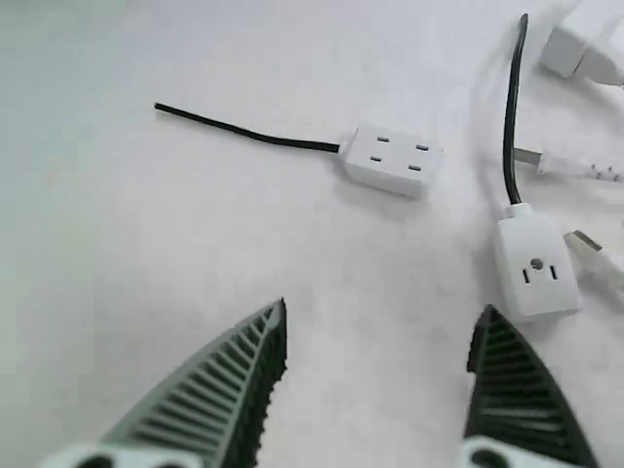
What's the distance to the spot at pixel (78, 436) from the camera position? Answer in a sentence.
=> The spot at pixel (78, 436) sits 24 centimeters from the camera.
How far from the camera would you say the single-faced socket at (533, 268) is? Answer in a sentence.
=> The single-faced socket at (533, 268) lies at roughly 20 centimeters from the camera.
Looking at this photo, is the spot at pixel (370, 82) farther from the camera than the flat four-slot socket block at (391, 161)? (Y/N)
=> Y.
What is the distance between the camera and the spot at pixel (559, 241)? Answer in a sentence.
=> In this image, the depth of the spot at pixel (559, 241) is roughly 20 centimeters.
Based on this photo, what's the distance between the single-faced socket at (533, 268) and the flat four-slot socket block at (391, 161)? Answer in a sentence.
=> The direct distance between the single-faced socket at (533, 268) and the flat four-slot socket block at (391, 161) works out to 9 centimeters.
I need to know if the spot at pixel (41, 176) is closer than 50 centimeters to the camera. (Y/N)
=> Y.
